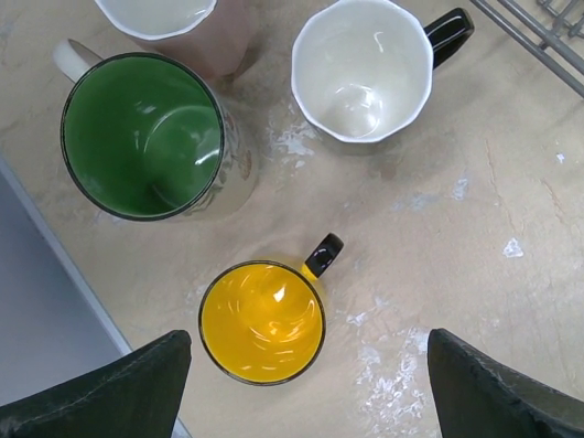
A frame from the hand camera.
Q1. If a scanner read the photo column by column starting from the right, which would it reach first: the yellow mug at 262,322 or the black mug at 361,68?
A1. The black mug

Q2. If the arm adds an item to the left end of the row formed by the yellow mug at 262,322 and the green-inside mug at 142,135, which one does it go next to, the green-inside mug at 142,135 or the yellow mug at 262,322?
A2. The green-inside mug

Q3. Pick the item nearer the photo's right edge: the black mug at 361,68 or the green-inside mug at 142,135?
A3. The black mug

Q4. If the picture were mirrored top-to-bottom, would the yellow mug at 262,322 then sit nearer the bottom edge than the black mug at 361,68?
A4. No

